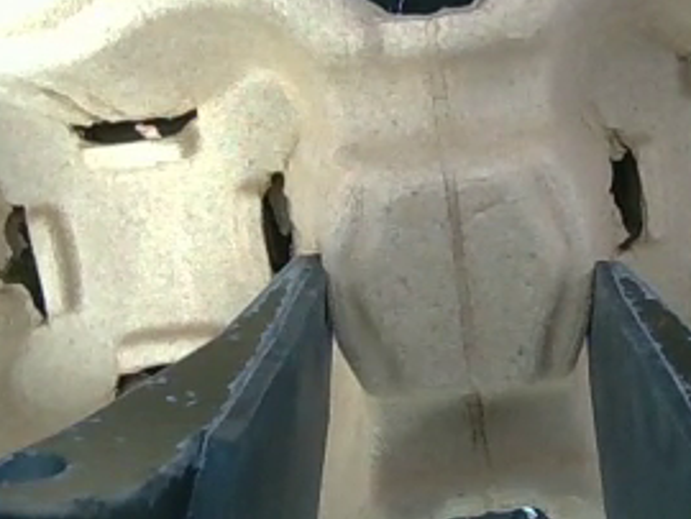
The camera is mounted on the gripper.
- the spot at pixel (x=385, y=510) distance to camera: 0.15 meters
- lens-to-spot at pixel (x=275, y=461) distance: 0.10 meters
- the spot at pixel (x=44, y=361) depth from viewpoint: 0.18 meters
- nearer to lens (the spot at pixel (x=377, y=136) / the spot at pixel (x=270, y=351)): The spot at pixel (x=270, y=351)
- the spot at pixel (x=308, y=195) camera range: 0.15 meters
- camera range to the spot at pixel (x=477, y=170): 0.13 meters
